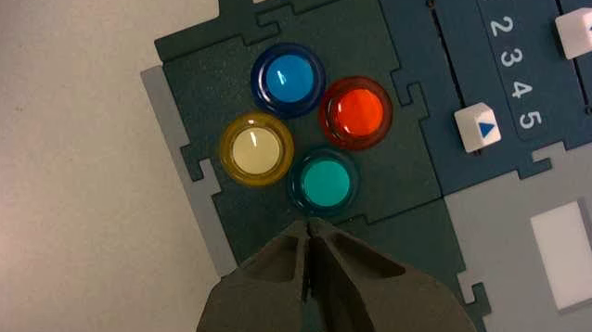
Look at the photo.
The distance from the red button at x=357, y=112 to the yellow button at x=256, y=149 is 0.046 m.
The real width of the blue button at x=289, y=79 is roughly 0.032 m.
